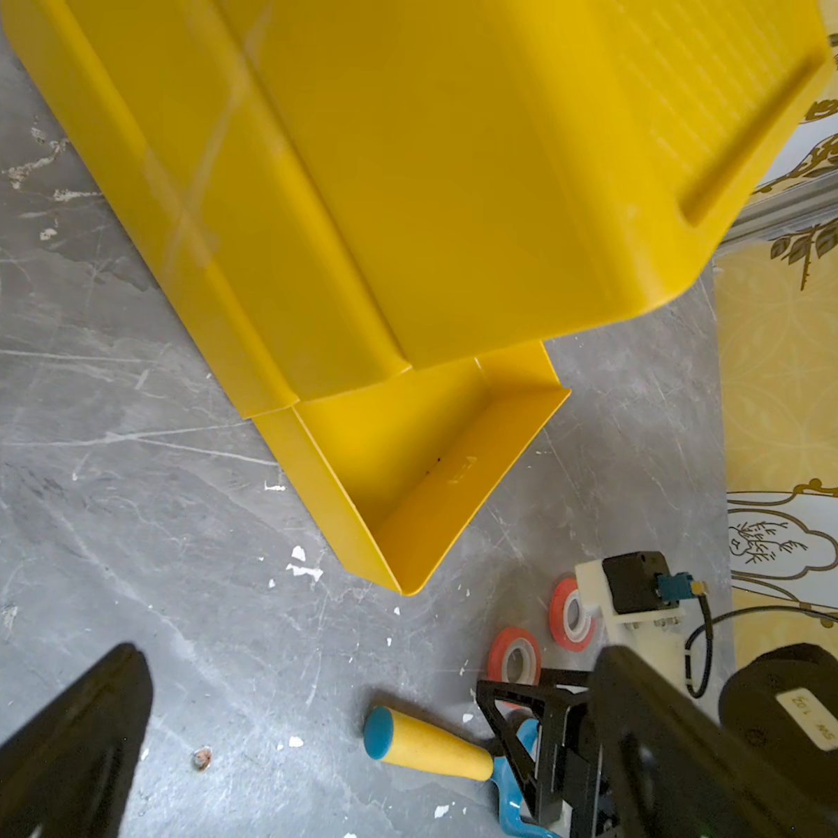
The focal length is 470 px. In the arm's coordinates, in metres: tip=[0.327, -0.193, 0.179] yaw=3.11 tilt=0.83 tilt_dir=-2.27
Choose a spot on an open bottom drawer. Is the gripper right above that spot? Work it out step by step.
Open bottom drawer: at (422, 465)
Spot straight below the gripper: (173, 558)
Offset right in the image: about 0.165 m
Offset up in the image: about 0.046 m
Image right, in the arm's axes = (cos(yaw), sin(yaw)) = (cos(3.11), sin(3.11)) = (-1.000, 0.032)
Image up, in the arm's axes = (-sin(yaw), cos(yaw)) = (-0.032, -1.000)
Move = offset right * image right + offset up * image up = 0.165 * (-1.000, 0.032) + 0.046 * (-0.032, -1.000) = (-0.166, -0.041) m
Goal = tip + move = (0.327, -0.193) + (-0.166, -0.041) = (0.161, -0.234) m
Distance to move = sqrt((-0.166)^2 + (-0.041)^2) = 0.171 m
Lined up (within 0.02 m)? 0.171 >= 0.02, so no
